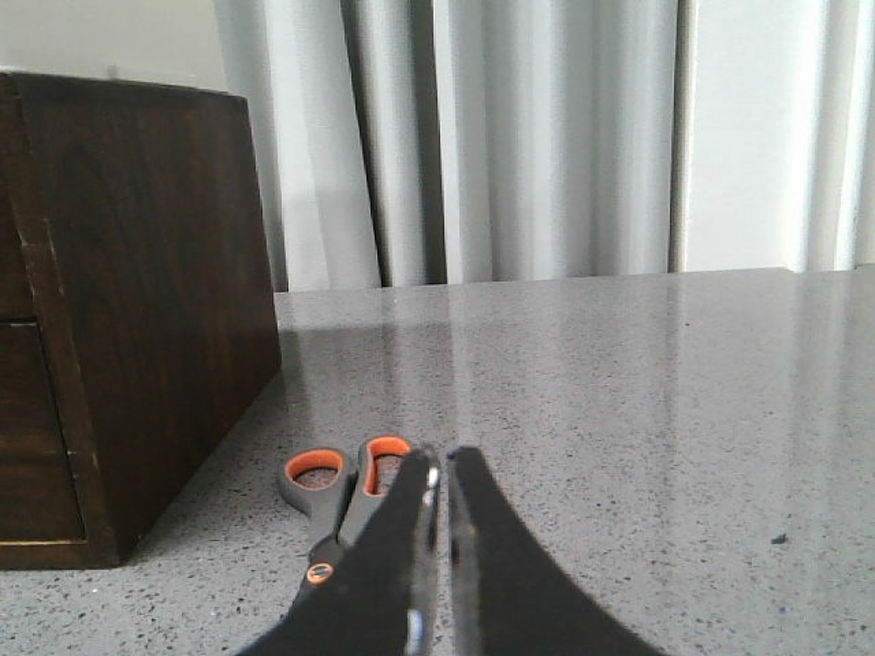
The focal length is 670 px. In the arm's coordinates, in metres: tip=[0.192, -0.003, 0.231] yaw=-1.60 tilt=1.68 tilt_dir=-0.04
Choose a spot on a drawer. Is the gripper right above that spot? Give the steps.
Drawer: at (37, 495)
Where the gripper would land: below the picture
Error right in the picture ~ -0.179 m
Error up in the picture ~ 0.156 m
Picture right, in the arm's axes = (cos(yaw), sin(yaw)) = (cos(-1.60), sin(-1.60)) = (-0.029, -1.000)
Picture up, in the arm's axes = (-sin(yaw), cos(yaw)) = (1.000, -0.029)
Move = error right * picture right + error up * picture up = -0.179 * (-0.029, -1.000) + 0.156 * (1.000, -0.029) = (0.161, 0.174) m
Goal = tip + move = (0.192, -0.003) + (0.161, 0.174) = (0.353, 0.171) m
Length of the move = sqrt(0.161**2 + 0.174**2) = 0.237 m
Lined up (within 0.02 m)? 0.237 >= 0.02, so no
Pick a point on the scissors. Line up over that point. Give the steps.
Scissors: at (338, 492)
Where the gripper would land: below the picture
Error right in the picture ~ -0.060 m
Error up in the picture ~ 0.190 m
Picture right, in the arm's axes = (cos(yaw), sin(yaw)) = (cos(-1.60), sin(-1.60)) = (-0.029, -1.000)
Picture up, in the arm's axes = (-sin(yaw), cos(yaw)) = (1.000, -0.029)
Move = error right * picture right + error up * picture up = -0.060 * (-0.029, -1.000) + 0.190 * (1.000, -0.029) = (0.192, 0.054) m
Goal = tip + move = (0.192, -0.003) + (0.192, 0.054) = (0.384, 0.051) m
Length of the move = sqrt(0.192**2 + 0.054**2) = 0.199 m
Lined up already (within 0.02 m)? 0.199 >= 0.02, so no
